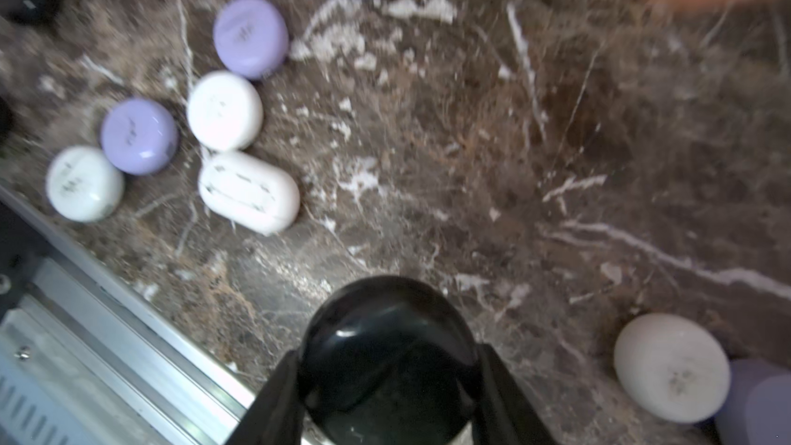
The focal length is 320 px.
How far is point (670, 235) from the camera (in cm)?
18.2
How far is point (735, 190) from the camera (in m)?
0.179
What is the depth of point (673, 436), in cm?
17.6
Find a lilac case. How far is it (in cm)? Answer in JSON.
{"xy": [140, 137], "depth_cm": 21.0}
